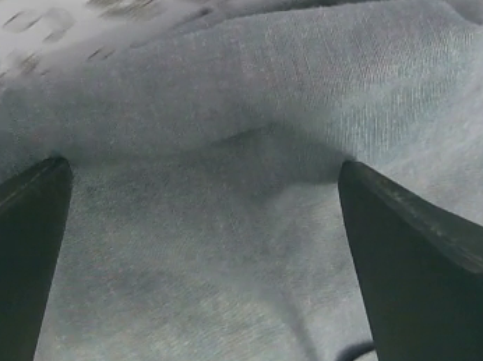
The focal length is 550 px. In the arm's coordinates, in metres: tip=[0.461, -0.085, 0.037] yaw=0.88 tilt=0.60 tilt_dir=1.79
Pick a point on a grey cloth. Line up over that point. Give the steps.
Grey cloth: at (205, 303)
Where the gripper would land: (203, 171)
Error right in the image ≈ 0.001 m
Error up in the image ≈ -0.048 m
Image right, in the arm's axes = (cos(yaw), sin(yaw)) = (cos(0.88), sin(0.88)) = (0.637, 0.771)
Image up, in the arm's axes = (-sin(yaw), cos(yaw)) = (-0.771, 0.637)
Move = error right × image right + error up × image up = 0.001 × (0.637, 0.771) + (-0.048) × (-0.771, 0.637) = (0.038, -0.030) m
Target = tip + move = (0.461, -0.085) + (0.038, -0.030) = (0.499, -0.115) m
Distance to move = √(0.038² + (-0.030)²) = 0.048 m
Lined up already (within 0.02 m)? 0.048 ≥ 0.02, so no
